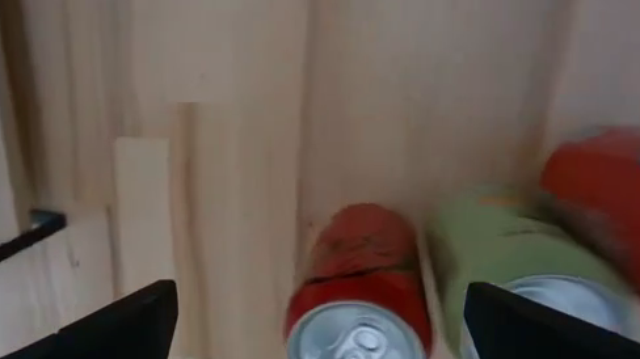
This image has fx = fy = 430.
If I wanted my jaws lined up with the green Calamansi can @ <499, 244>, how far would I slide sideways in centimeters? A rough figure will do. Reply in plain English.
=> About 7 centimeters right, I think.
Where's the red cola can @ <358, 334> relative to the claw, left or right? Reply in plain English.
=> That's right.
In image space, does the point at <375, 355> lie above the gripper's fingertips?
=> No.
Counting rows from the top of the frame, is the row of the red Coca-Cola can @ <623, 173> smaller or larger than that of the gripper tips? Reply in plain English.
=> The row number is smaller for the red Coca-Cola can @ <623, 173>.
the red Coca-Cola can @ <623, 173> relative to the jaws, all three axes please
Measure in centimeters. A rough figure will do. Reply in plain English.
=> Estimate: 12 centimeters right, 2 centimeters up and 7 centimeters forward.
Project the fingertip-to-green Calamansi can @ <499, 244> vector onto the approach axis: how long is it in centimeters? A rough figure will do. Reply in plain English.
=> About 6 centimeters.
